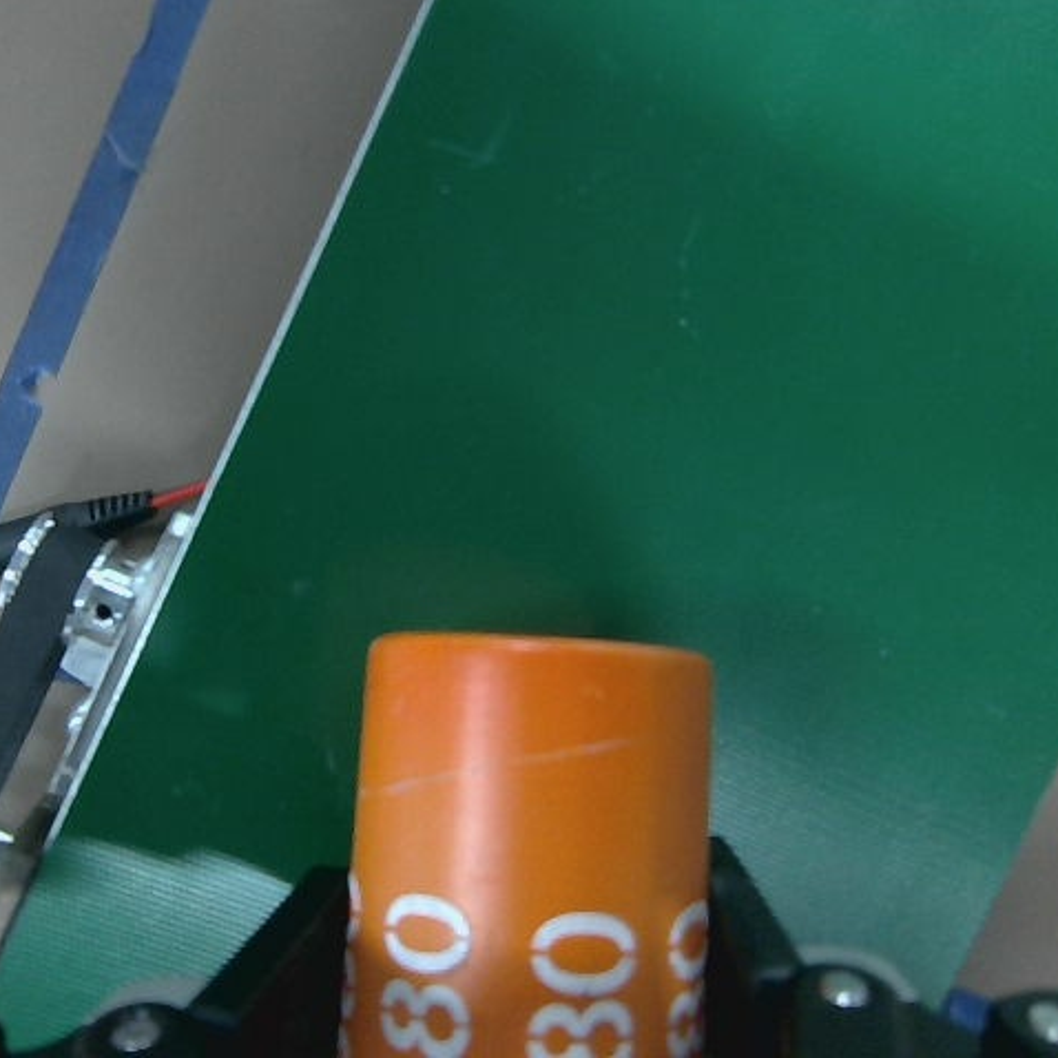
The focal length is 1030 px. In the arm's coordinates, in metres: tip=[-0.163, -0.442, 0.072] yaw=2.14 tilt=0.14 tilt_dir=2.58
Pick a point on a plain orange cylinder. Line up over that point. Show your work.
Plain orange cylinder: pixel (530, 882)
Where the gripper would land: (503, 898)
Error right in the image: about -0.004 m
Error up in the image: about 0.018 m
Image right, in the arm's axes = (cos(yaw), sin(yaw)) = (cos(2.14), sin(2.14)) = (-0.539, 0.842)
Image up, in the arm's axes = (-sin(yaw), cos(yaw)) = (-0.842, -0.539)
Move = error right * image right + error up * image up = -0.004 * (-0.539, 0.842) + 0.018 * (-0.842, -0.539) = (-0.013, -0.013) m
Goal = tip + move = (-0.163, -0.442) + (-0.013, -0.013) = (-0.176, -0.455) m
Length of the move = sqrt((-0.013)^2 + (-0.013)^2) = 0.018 m
Lined up already (within 0.02 m)? 0.018 < 0.02, so yes
